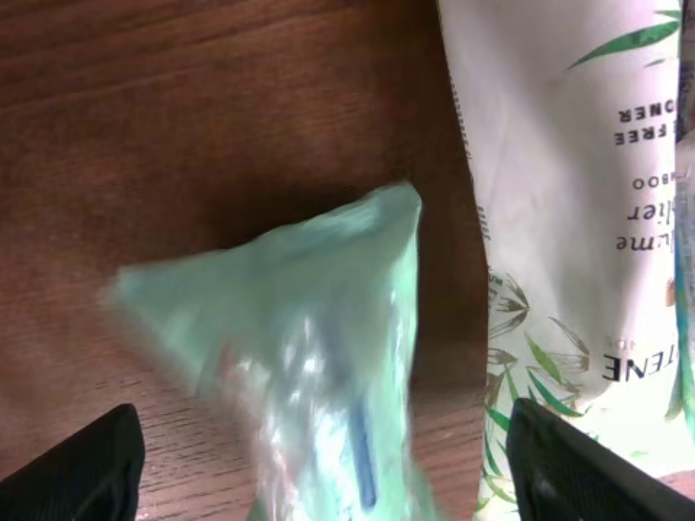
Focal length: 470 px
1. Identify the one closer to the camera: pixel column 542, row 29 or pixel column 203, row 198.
pixel column 542, row 29
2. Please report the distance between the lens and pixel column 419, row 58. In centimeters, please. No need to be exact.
13 cm
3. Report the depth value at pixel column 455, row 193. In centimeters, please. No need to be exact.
14 cm
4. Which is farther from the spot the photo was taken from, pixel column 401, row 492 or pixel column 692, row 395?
pixel column 401, row 492
